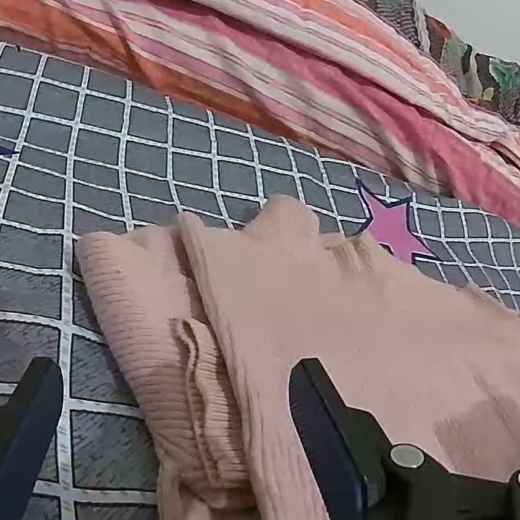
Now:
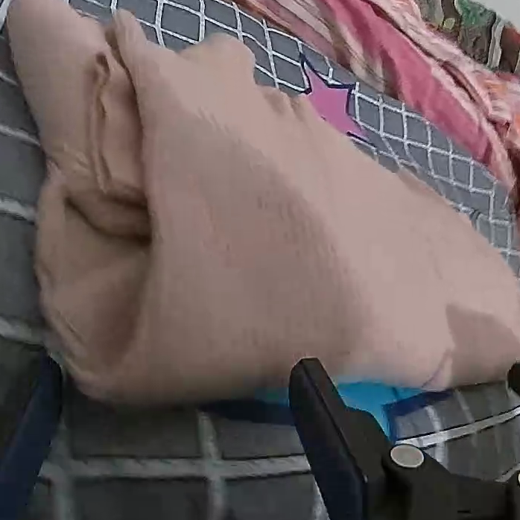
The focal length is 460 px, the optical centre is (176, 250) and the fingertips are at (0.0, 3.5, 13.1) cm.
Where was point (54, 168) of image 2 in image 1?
[163, 455]
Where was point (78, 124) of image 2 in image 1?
[177, 404]
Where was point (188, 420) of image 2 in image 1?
out of view
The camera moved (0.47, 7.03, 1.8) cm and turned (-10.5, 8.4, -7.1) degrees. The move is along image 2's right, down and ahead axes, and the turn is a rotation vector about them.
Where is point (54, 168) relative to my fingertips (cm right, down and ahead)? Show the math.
Same point in image 1: (163, 455)
Lens distortion: too large to triangulate
Depth by eye ≈ 14.8 cm
Right of the camera ≈ -4.1 cm
Down from the camera ≈ -2.7 cm
Offset = (right, down, depth) - fingertips = (-4.1, -2.7, 14.8) - (0.0, 3.5, 13.1) = (-4.1, -6.2, 1.7) cm
Would closing now pinch that exact spot? no
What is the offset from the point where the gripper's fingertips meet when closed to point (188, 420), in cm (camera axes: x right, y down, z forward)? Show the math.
Same point in image 1: out of view, so can't triangulate
Depth by eye ≈ 12.4 cm
Right of the camera ≈ 0.3 cm
Down from the camera ≈ 4.8 cm
Offset = (right, down, depth) - fingertips = (0.3, 4.8, 12.4) - (0.0, 3.5, 13.1) = (0.3, 1.3, -0.7) cm
Would closing now pinch that exact spot? maybe
